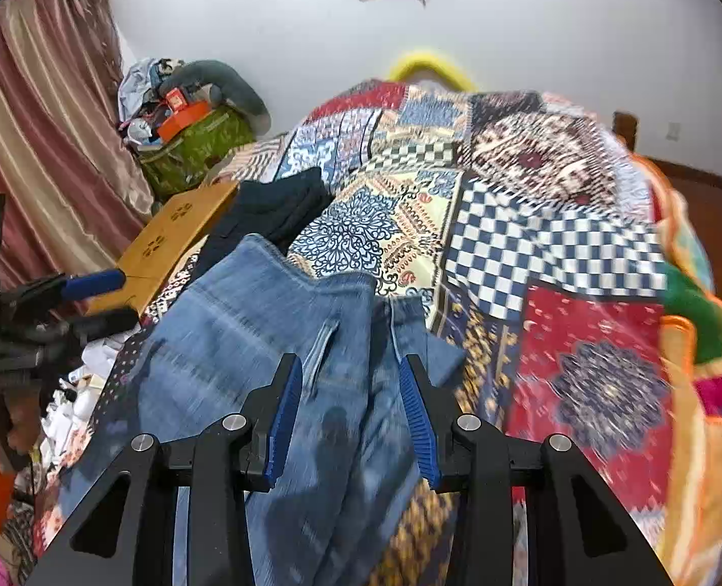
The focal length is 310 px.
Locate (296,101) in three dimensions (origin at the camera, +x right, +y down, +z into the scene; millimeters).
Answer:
(-326, -992, 1376)

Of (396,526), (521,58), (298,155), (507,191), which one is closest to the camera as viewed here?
(396,526)

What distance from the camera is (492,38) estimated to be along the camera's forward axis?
0.866 m

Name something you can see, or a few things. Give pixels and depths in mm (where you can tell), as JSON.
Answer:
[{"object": "green bag", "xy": [196, 145], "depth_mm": 1243}, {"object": "curtain", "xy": [29, 145]}]

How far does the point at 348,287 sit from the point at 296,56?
4.972 ft

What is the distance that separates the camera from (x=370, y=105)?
0.559 m

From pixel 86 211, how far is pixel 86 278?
1.627 metres

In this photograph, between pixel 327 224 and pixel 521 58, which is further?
pixel 521 58

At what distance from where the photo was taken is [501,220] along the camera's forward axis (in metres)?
0.297

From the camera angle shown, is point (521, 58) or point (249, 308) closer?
point (249, 308)

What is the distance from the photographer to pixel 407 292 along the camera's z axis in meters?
0.279

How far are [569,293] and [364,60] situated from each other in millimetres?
1361

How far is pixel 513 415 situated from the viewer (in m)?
0.212

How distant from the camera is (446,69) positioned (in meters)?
1.051

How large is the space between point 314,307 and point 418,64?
1.334m

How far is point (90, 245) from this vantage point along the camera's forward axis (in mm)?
1165

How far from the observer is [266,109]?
4.728ft

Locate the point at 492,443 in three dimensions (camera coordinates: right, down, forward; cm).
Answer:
(3.3, 3.8, 6.7)
